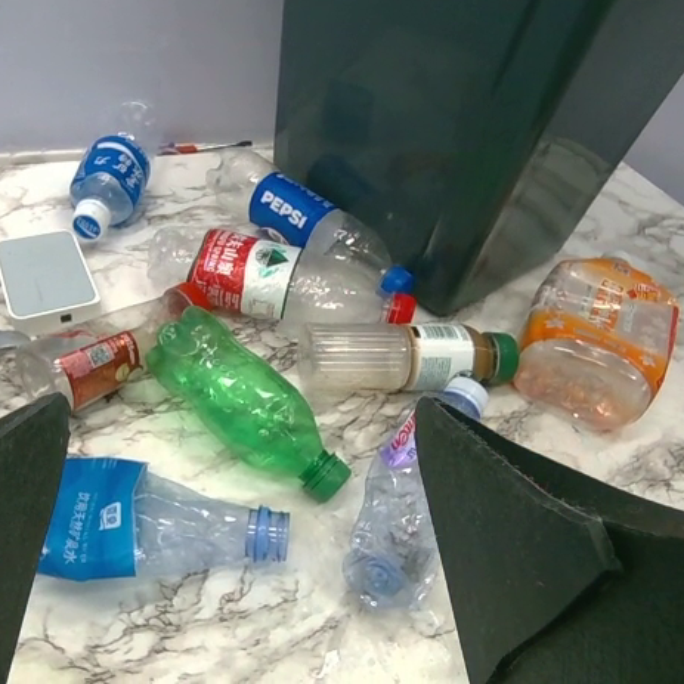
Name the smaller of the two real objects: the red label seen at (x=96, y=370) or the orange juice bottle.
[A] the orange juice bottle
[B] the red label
B
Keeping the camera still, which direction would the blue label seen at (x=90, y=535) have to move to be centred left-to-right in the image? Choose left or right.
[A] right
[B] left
A
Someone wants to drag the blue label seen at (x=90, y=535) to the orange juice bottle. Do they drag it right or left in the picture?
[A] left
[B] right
B
